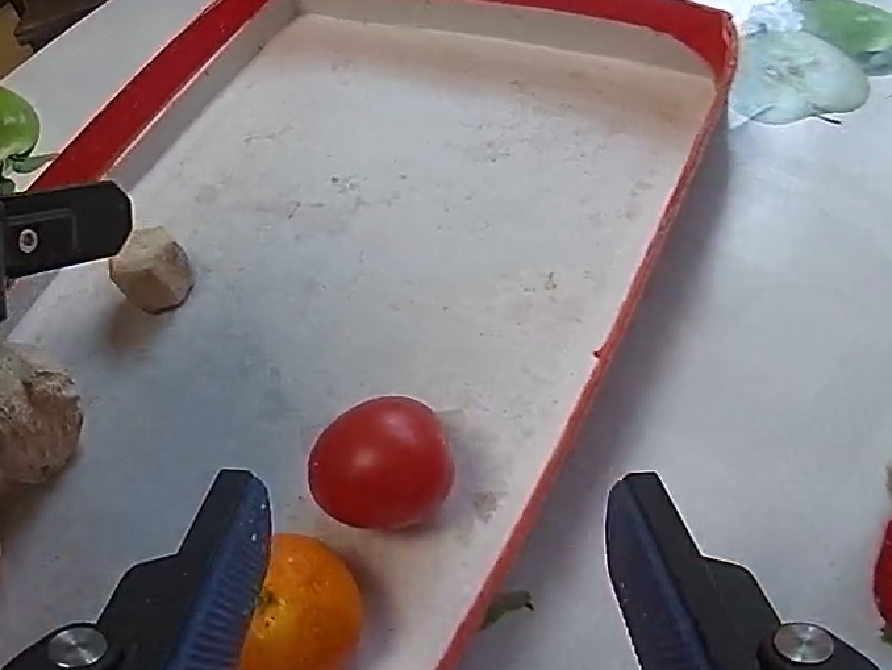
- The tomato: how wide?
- The tomato: about 0.03 m.
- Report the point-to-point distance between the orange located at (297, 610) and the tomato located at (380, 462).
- Best guess: 0.04 m.
